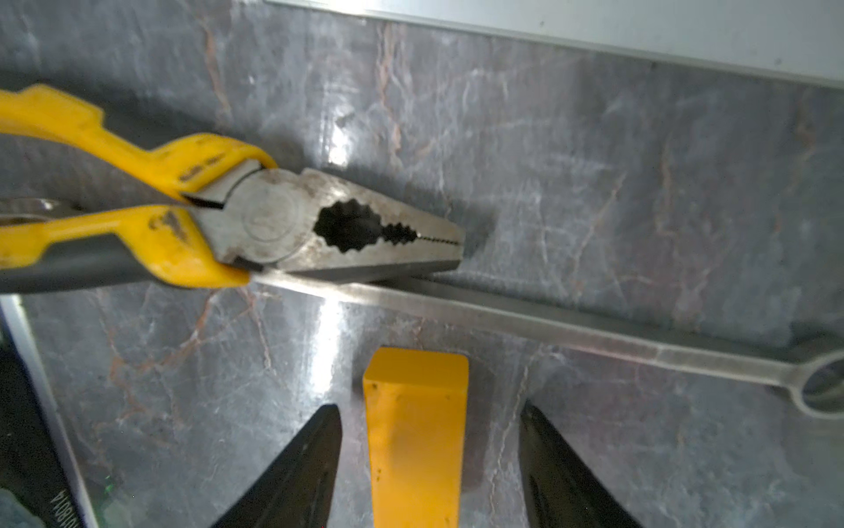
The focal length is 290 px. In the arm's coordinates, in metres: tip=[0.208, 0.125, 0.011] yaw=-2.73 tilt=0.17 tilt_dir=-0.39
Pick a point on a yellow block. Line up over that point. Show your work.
Yellow block: pixel (414, 382)
Spot straight below the gripper: (425, 422)
Offset right in the picture ≈ -0.002 m
Offset up in the picture ≈ 0.022 m
Picture right, in the arm's axes = (cos(yaw), sin(yaw)) = (cos(-2.73), sin(-2.73)) = (-0.916, -0.400)
Picture up, in the arm's axes = (-sin(yaw), cos(yaw)) = (0.400, -0.916)
Move = offset right * picture right + offset up * picture up = -0.002 * (-0.916, -0.400) + 0.022 * (0.400, -0.916) = (0.011, -0.019) m
Target = tip + move = (0.208, 0.125) + (0.011, -0.019) = (0.219, 0.106) m
Distance to move = sqrt(0.011^2 + (-0.019)^2) = 0.022 m
Lined up before moving (within 0.02 m)? 0.022 >= 0.02, so no
